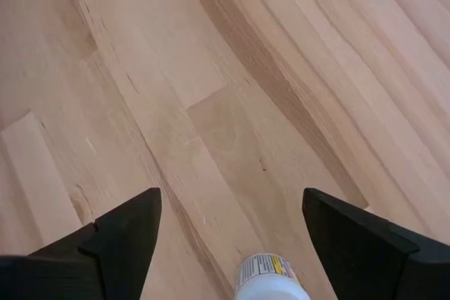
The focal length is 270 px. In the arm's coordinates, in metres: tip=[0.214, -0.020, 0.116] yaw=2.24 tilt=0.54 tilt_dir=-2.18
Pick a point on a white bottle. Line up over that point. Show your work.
White bottle: pixel (268, 280)
Spot straight below the gripper: (247, 195)
Error right in the picture ≈ 0.014 m
Error up in the picture ≈ -0.052 m
Picture right, in the arm's axes = (cos(yaw), sin(yaw)) = (cos(2.24), sin(2.24)) = (-0.620, 0.784)
Picture up, in the arm's axes = (-sin(yaw), cos(yaw)) = (-0.784, -0.620)
Move = error right × picture right + error up × picture up = 0.014 × (-0.620, 0.784) + (-0.052) × (-0.784, -0.620) = (0.032, 0.043) m
New position = tip + move = (0.214, -0.020) + (0.032, 0.043) = (0.246, 0.023) m
Distance to move = √(0.032² + 0.043²) = 0.054 m
Lined up before the move (within 0.02 m)? 0.054 ≥ 0.02, so no
